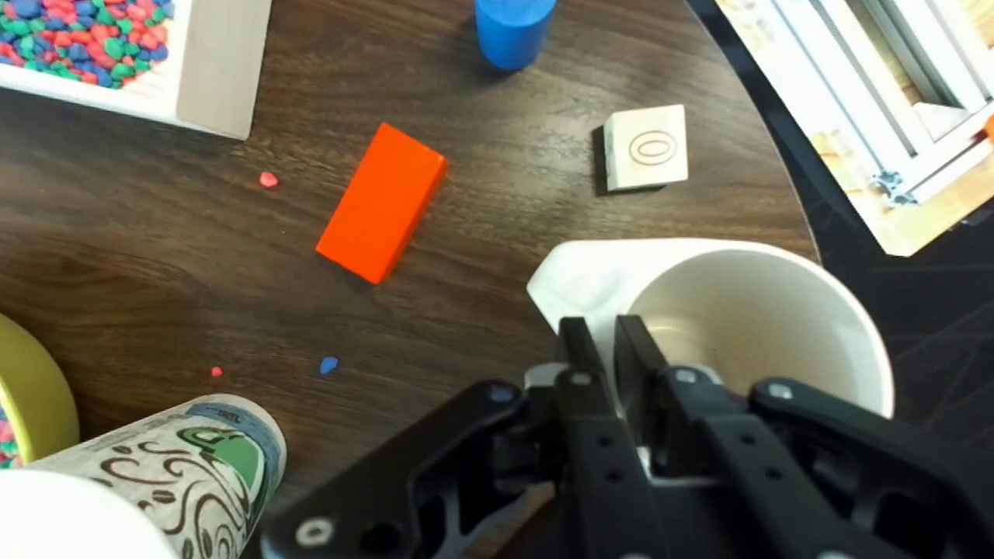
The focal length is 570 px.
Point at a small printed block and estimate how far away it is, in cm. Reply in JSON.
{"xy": [643, 130], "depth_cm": 23.0}
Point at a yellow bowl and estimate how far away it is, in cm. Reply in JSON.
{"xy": [36, 397], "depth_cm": 21.9}
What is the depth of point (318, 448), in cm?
27.4
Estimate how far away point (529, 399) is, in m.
0.127
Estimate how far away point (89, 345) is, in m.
0.267
